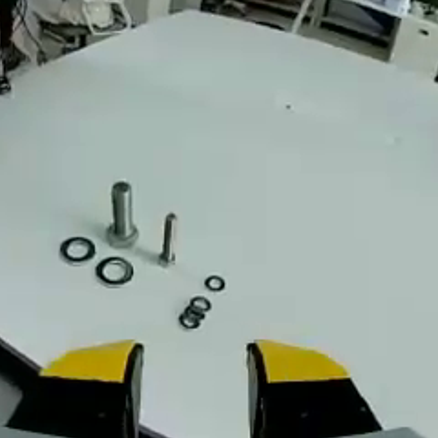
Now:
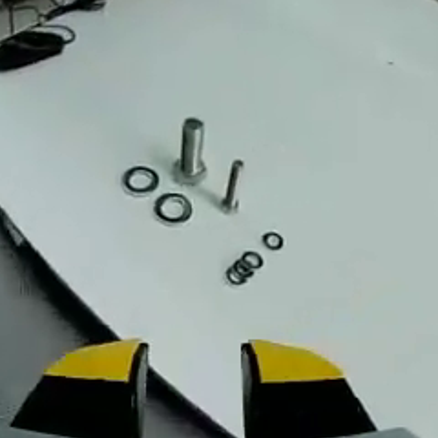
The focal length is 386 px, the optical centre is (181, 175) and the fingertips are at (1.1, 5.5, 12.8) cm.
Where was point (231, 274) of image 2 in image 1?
[184, 319]
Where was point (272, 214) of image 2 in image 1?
[210, 260]
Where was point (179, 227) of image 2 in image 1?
[123, 287]
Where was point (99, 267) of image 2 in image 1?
[54, 336]
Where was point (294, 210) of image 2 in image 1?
[228, 253]
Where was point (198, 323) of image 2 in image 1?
[161, 369]
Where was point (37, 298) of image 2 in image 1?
out of view
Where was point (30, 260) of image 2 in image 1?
out of view
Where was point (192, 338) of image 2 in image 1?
[160, 382]
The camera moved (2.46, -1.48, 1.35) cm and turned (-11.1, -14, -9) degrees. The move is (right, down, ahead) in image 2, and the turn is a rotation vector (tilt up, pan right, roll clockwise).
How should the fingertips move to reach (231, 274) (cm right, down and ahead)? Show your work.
In image 1: (184, 319)
Lens distortion: too large to triangulate
Depth ≈ 31.4 cm
Right of the camera ≈ 4.2 cm
Down from the camera ≈ 8.3 cm
From the fingertips = (right, down, depth) - fingertips = (4.2, 8.3, 31.4) - (1.1, 5.5, 12.8) = (3.1, 2.8, 18.6) cm
Is that point where the fingertips would close? no
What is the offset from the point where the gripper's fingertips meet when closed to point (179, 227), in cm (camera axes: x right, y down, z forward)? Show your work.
In image 1: (123, 287)
Lens distortion: too large to triangulate
Depth ≈ 34.5 cm
Right of the camera = (x - centre x) * depth / focal length = (179 - 181) * 34.5 / 386 = -0.2 cm
Down from the camera = (y - centre y) * depth / focal length = (227 - 175) * 34.5 / 386 = 4.6 cm
From the fingertips = (right, down, depth) - fingertips = (-0.2, 4.6, 34.5) - (1.1, 5.5, 12.8) = (-1.3, -0.9, 21.7) cm
Is that point where the fingertips would close? no
